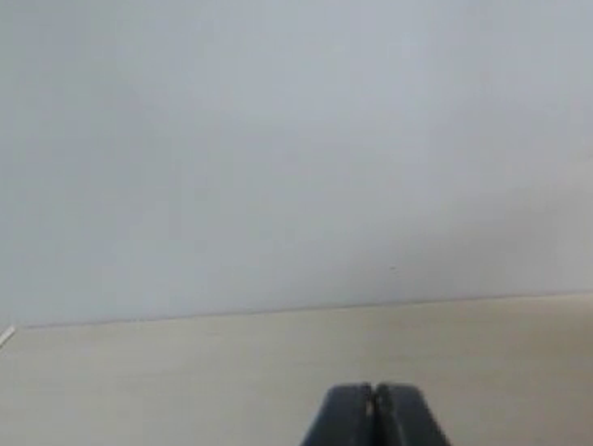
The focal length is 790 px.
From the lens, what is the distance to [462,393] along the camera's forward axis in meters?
0.55

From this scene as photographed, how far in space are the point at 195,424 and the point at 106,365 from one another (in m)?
0.13

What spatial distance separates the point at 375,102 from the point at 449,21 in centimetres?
8.7

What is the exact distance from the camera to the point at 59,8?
65.1 centimetres

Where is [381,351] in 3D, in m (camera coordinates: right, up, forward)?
(0.068, -0.102, 0.632)

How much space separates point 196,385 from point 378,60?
28.9cm

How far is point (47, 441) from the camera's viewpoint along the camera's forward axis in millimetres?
568

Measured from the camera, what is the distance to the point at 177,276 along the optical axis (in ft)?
2.38

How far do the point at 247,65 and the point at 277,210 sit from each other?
0.12 m

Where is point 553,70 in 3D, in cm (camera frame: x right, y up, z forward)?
(20.2, 12.0, 61.4)

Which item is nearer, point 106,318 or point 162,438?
point 162,438

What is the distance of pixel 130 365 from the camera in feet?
2.17

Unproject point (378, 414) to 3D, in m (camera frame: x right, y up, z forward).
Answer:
(0.011, -0.025, 0.103)

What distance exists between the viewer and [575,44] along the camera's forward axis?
604mm

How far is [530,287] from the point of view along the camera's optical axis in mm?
681

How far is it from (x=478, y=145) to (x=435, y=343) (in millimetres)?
166

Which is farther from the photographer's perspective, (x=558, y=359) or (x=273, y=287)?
(x=273, y=287)

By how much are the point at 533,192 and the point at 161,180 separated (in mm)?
316

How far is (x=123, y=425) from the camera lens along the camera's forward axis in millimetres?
575

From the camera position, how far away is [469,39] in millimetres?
614
